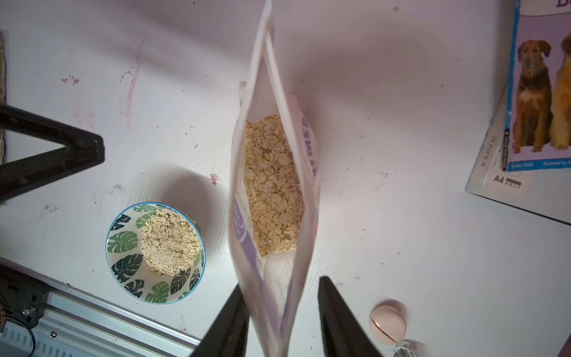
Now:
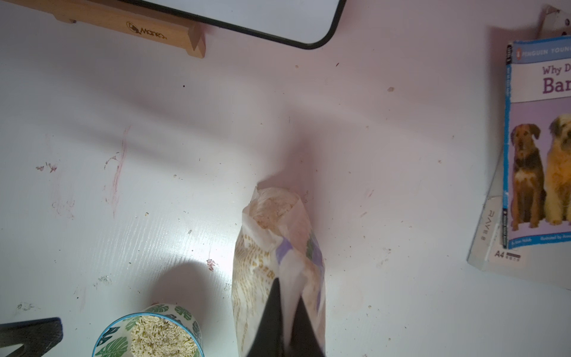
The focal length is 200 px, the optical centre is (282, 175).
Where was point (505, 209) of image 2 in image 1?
[507, 129]
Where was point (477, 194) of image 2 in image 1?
[480, 121]
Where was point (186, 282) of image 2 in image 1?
[191, 194]
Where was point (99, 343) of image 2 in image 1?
[113, 228]
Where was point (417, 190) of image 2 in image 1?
[418, 115]
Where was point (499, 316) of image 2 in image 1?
[496, 249]
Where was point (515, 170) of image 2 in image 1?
[520, 89]
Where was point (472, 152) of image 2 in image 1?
[477, 77]
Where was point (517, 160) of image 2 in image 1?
[524, 79]
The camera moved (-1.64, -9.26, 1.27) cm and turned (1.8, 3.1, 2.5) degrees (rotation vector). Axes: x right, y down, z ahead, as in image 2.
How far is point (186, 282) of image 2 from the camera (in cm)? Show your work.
Match in image 1: (191, 194)
Lens distortion: small, but non-square pixels can throw off triangulation
Estimated depth ≈ 26.7 cm
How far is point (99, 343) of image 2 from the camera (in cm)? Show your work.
Match in image 1: (113, 228)
Lens distortion: small, but non-square pixels can throw off triangulation
Estimated depth ≈ 21.5 cm
